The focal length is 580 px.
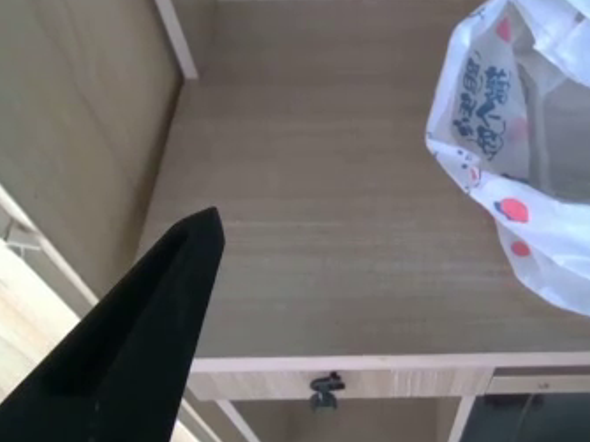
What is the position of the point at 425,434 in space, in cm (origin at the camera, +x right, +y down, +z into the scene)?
(23.1, 38.0, 100.0)

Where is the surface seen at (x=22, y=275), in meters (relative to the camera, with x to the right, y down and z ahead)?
(-0.200, 0.042, 0.470)

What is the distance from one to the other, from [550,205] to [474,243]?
0.308 feet

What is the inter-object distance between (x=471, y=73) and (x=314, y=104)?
0.17 m

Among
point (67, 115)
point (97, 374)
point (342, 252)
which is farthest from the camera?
point (342, 252)

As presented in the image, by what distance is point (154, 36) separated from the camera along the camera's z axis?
620mm

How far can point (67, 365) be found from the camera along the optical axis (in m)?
0.09

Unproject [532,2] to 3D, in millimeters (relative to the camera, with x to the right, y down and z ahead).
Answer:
(217, -201, 517)

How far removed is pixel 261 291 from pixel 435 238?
162 mm

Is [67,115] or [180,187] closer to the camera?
[67,115]

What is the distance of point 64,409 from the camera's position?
8.3cm

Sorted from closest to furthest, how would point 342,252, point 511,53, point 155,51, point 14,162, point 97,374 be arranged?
point 97,374 → point 14,162 → point 342,252 → point 511,53 → point 155,51

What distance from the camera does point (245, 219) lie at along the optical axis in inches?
22.01

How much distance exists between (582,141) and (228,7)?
1.496 feet

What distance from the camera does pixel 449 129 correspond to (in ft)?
1.59

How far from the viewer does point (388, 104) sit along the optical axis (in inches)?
24.77

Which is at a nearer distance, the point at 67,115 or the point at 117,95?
the point at 67,115

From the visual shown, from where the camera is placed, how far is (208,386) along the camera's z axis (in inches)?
22.56

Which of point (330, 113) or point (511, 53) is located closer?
point (511, 53)

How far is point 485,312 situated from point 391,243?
0.10m

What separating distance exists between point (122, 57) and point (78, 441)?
529 millimetres

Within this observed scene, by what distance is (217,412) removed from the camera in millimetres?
858

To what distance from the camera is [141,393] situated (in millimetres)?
96
